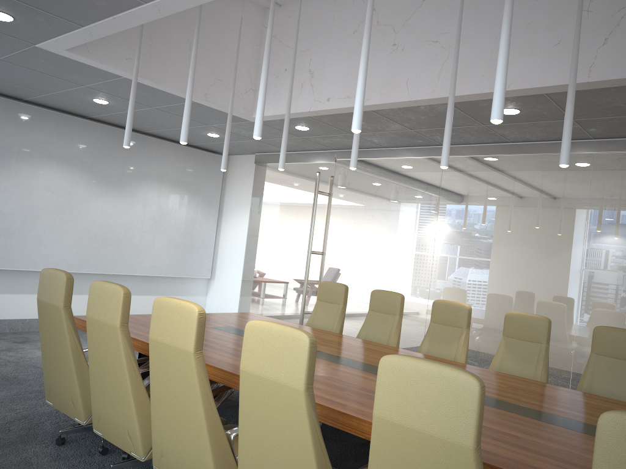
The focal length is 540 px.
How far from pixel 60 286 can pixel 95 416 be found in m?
0.98

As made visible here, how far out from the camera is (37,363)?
22.0 feet

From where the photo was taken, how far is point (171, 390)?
3.16m

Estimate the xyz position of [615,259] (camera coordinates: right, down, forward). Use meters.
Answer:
(3.54, 0.29, 6.34)

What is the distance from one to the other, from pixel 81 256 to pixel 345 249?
4.30 meters

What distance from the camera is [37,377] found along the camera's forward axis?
608cm

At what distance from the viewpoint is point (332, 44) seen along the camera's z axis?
21.7 feet

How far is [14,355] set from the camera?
6.92 metres

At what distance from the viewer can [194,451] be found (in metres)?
3.11

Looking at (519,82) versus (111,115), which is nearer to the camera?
(519,82)

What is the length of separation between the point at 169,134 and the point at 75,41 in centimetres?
434

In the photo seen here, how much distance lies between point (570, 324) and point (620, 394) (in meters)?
2.11

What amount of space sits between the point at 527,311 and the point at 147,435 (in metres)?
5.11

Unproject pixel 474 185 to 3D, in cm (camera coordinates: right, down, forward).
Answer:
(225, -69, 757)

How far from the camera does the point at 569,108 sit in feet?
13.5

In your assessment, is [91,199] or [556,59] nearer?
[556,59]

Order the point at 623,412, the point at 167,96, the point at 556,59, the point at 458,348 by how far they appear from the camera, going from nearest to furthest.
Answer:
the point at 623,412, the point at 556,59, the point at 458,348, the point at 167,96

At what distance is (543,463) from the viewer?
8.42 ft

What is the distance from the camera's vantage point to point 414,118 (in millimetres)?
6558

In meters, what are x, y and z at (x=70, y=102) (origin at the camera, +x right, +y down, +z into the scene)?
(-3.51, -1.92, 7.85)

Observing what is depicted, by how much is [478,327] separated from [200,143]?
5885 mm

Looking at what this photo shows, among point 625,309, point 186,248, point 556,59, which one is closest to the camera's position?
point 556,59

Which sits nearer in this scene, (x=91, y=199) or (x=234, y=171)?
(x=91, y=199)
